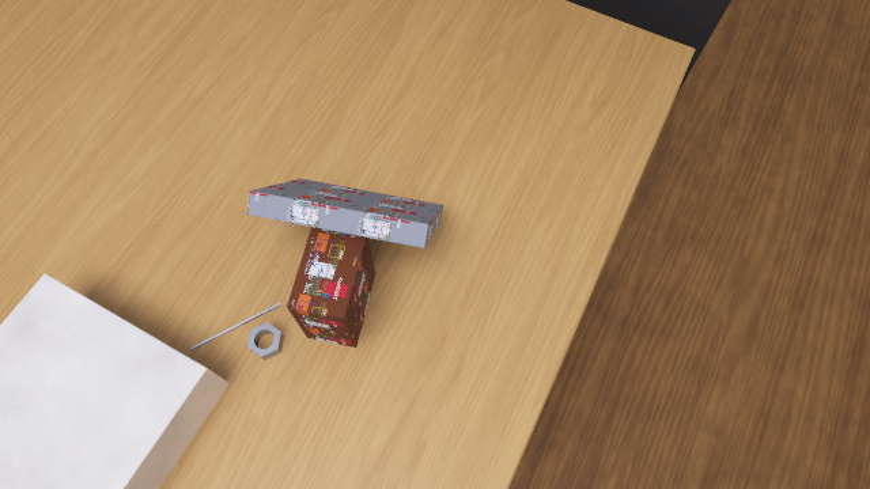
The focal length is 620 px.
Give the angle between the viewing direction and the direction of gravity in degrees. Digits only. 24
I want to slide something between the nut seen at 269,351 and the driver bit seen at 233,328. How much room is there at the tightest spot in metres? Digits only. 0.012
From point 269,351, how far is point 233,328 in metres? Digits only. 0.044
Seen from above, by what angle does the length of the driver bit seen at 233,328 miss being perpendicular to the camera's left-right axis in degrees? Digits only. 59
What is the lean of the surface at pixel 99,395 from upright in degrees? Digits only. 90
